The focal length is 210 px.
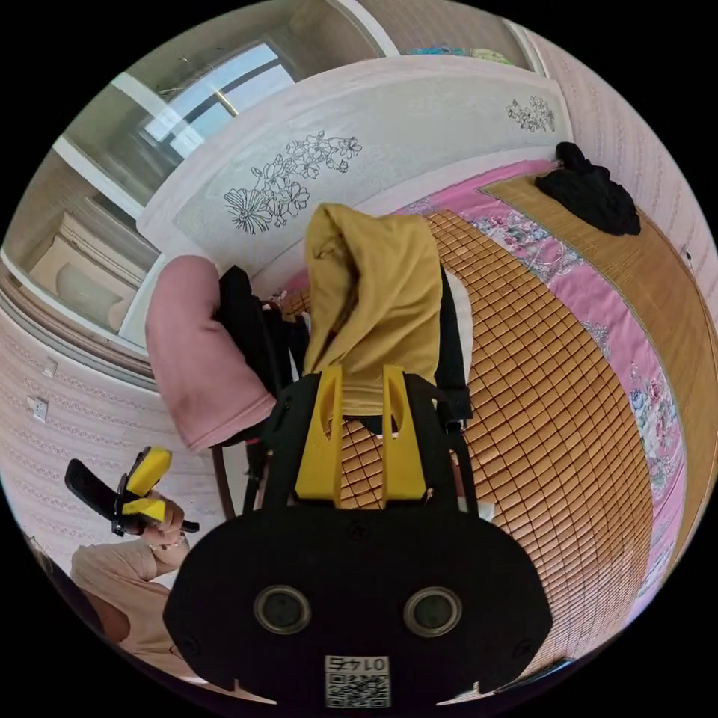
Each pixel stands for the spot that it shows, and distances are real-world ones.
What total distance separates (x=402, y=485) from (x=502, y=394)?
271mm

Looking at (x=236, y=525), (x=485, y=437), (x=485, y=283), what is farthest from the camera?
(x=485, y=283)

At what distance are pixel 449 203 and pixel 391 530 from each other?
0.638 metres

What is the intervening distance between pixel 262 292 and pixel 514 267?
1.979 ft

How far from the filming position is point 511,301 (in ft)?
0.958

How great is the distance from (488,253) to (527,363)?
0.777 ft

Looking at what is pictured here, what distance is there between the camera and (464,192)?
0.409 meters

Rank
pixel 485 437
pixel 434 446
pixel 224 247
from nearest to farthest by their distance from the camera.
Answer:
pixel 434 446
pixel 485 437
pixel 224 247

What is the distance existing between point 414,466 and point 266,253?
1.848 ft

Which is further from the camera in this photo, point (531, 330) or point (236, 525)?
point (531, 330)

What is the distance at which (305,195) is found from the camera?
377 mm

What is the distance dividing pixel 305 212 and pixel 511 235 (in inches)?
18.61

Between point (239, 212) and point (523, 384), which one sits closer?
point (523, 384)

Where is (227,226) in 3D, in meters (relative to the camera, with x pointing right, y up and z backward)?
(-0.314, 0.328, -0.370)

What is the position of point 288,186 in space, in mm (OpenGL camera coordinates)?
(-163, 402, -351)

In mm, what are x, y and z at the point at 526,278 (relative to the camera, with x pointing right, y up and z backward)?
(300, 159, -291)

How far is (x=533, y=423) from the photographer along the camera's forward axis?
0.223m

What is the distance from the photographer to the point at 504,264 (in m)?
0.317

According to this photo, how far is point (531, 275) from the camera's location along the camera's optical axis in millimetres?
288

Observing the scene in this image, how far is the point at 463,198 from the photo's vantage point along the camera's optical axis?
408 mm

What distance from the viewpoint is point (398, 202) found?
43.5cm

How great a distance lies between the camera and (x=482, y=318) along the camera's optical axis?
306mm

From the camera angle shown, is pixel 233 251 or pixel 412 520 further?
pixel 233 251
